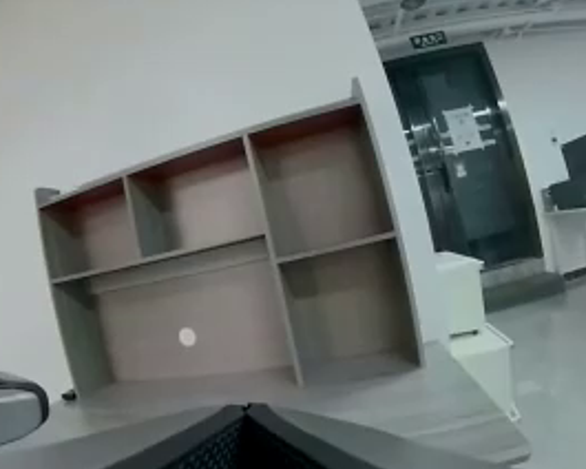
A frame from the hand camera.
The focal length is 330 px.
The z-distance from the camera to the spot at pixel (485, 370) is 978 millimeters.
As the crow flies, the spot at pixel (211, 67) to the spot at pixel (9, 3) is 1106 millimeters.
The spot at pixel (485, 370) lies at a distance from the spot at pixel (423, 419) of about 706 millimeters.
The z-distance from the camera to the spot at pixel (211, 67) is 818 millimeters.
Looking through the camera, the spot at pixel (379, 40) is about 2964 millimeters away.
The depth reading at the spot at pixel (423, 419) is 448 millimeters.
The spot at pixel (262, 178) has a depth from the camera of 735 millimeters.
